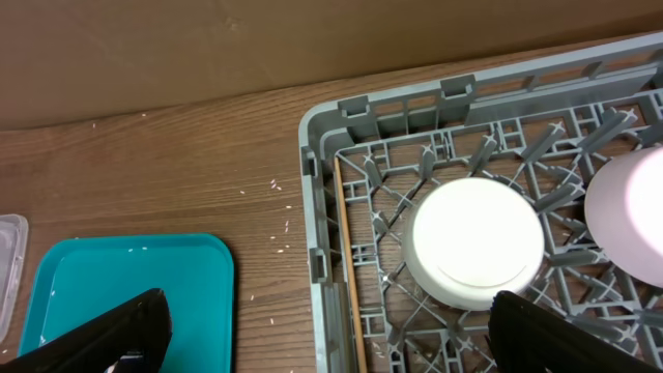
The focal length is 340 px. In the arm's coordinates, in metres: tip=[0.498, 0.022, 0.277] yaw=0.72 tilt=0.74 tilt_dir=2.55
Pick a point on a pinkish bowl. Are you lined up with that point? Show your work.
Pinkish bowl: at (631, 212)
Spot straight below the gripper: (388, 289)
Offset right in the picture ≈ 0.186 m
Offset up in the picture ≈ 0.058 m
Picture right, in the arm's axes = (cos(yaw), sin(yaw)) = (cos(0.72), sin(0.72)) = (0.752, 0.659)
Picture up, in the arm's axes = (-sin(yaw), cos(yaw)) = (-0.659, 0.752)
Move = offset right · picture right + offset up · picture up = 0.186 · (0.752, 0.659) + 0.058 · (-0.659, 0.752) = (0.102, 0.166) m
Goal = tip + move = (0.498, 0.022) + (0.102, 0.166) = (0.600, 0.188) m
Length of the move = √(0.102² + 0.166²) = 0.195 m
Lined up (within 0.02 m)? 0.195 ≥ 0.02, so no
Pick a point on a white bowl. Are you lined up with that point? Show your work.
White bowl: at (478, 244)
Spot straight below the gripper: (388, 289)
Offset right in the picture ≈ 0.076 m
Offset up in the picture ≈ 0.037 m
Picture right, in the arm's axes = (cos(yaw), sin(yaw)) = (cos(0.72), sin(0.72)) = (0.752, 0.659)
Picture up, in the arm's axes = (-sin(yaw), cos(yaw)) = (-0.659, 0.752)
Move = offset right · picture right + offset up · picture up = 0.076 · (0.752, 0.659) + 0.037 · (-0.659, 0.752) = (0.033, 0.078) m
Goal = tip + move = (0.498, 0.022) + (0.033, 0.078) = (0.531, 0.100) m
Length of the move = √(0.033² + 0.078²) = 0.085 m
Lined up (within 0.02 m)? 0.085 ≥ 0.02, so no
